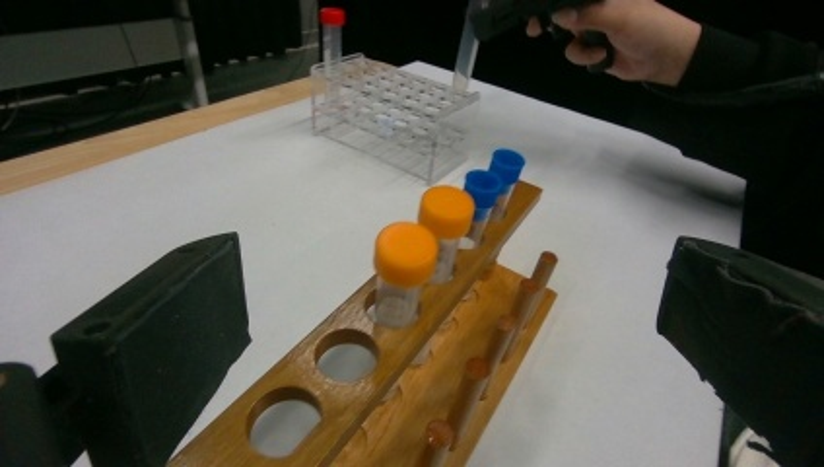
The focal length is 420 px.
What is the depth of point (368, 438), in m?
0.196
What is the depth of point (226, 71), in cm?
227.1
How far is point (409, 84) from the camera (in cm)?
42.6
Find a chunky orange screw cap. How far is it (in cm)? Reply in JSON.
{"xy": [405, 242], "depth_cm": 13.8}
